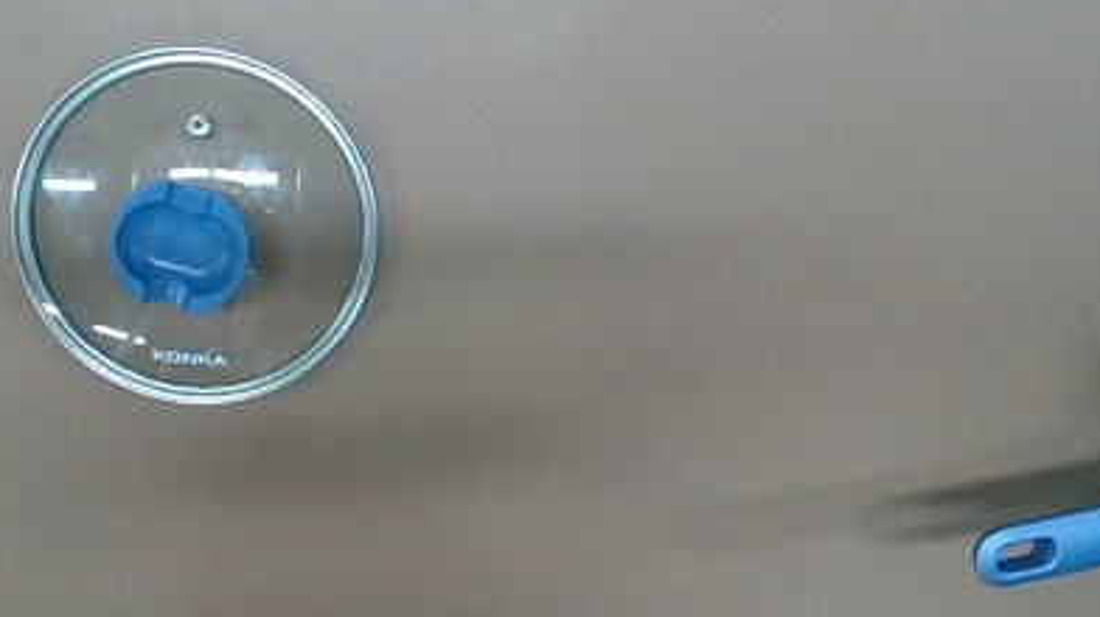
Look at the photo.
Prompt: Is the lid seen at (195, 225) narrow enough to grasp if the fingers open to 13 centimetres? Yes or no?
Response: No

Prompt: Should the lid be slid right or left to be centred horizontally, assuming the camera doesn't move?
Response: right

